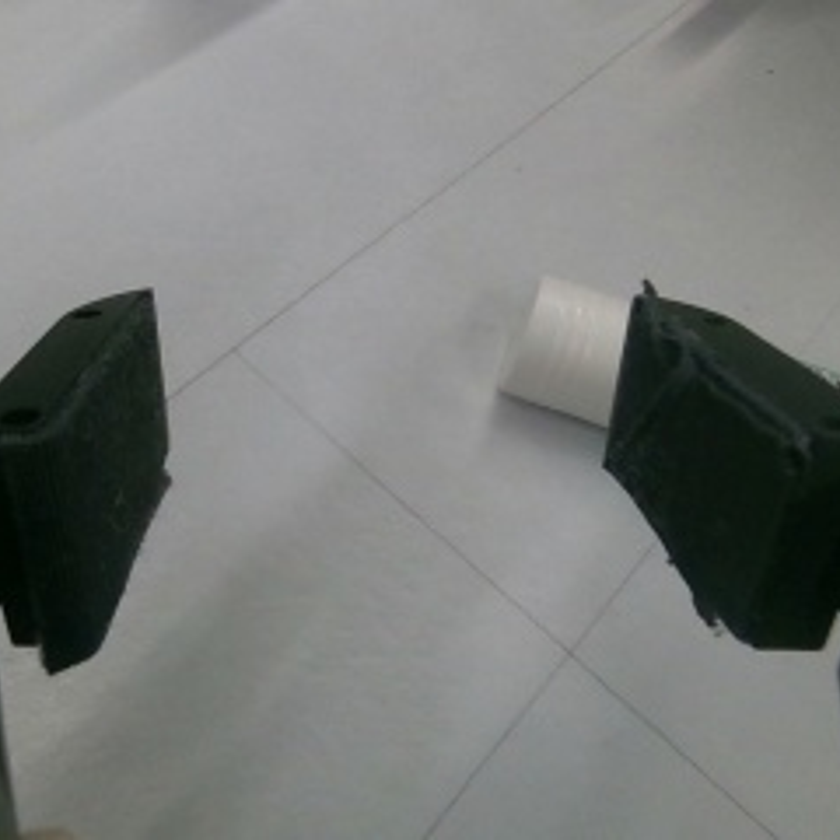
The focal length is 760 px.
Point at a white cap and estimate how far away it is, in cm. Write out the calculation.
Location: (565, 358)
Opposite edges: (551, 406), (586, 289)
Apparent size = √((586 - 551)² + (406 - 289)²) = 122 px
Real size ≈ 2.4 cm
Depth = focal length × real size / apparent size = 760 × 2.4 / 122 = 15.0 cm
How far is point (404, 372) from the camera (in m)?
0.166
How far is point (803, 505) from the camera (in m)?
0.074
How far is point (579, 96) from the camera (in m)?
0.216
